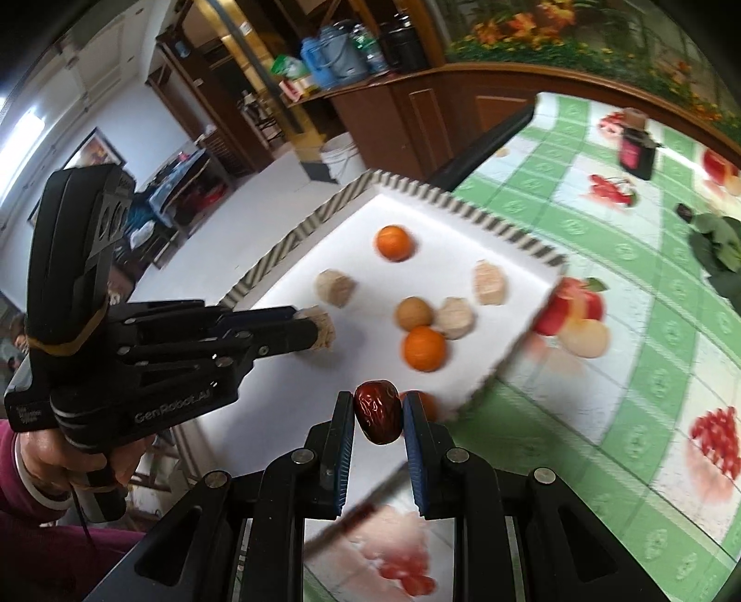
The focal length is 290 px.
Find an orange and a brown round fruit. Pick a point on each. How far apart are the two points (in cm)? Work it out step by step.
Orange: at (423, 350), depth ≈ 18.4 cm
Brown round fruit: at (412, 312), depth ≈ 20.1 cm
Difference across the image ≈ 2.6 cm
Depth difference = 20.1 − 18.4 = 1.7 cm
Total distance = √(difference across the image² + depth difference²) = √(2.6² + 1.7²) = 3.1 cm
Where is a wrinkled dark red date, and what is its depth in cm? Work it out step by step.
Position in the image: (376, 404)
Edges: (375, 380), (380, 444)
Size in pixels = √((380 − 375)² + (444 − 380)²) = 64 px
True size ≈ 2.7 cm
Distance = focal length × true size ÷ size in pixels = 290 × 2.7 ÷ 64 = 12.2 cm
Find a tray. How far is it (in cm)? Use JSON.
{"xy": [289, 393], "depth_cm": 22.7}
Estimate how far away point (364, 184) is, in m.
0.286
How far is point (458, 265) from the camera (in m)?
0.232
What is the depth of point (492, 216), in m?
0.201
